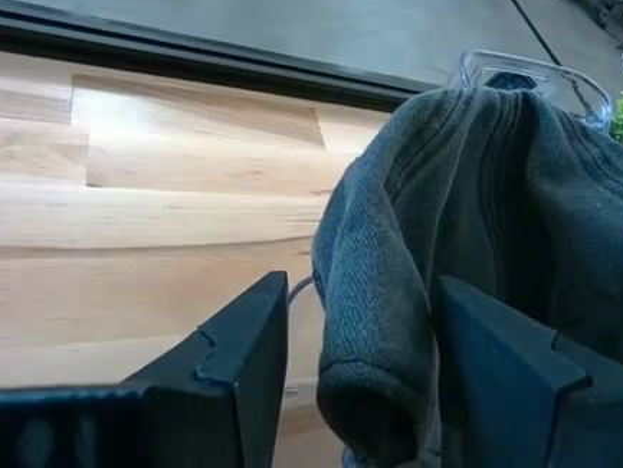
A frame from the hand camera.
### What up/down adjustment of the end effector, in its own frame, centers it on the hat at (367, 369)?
Nudge it 0.3 inches down.

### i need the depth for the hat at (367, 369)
I'd estimate 3.7 inches.

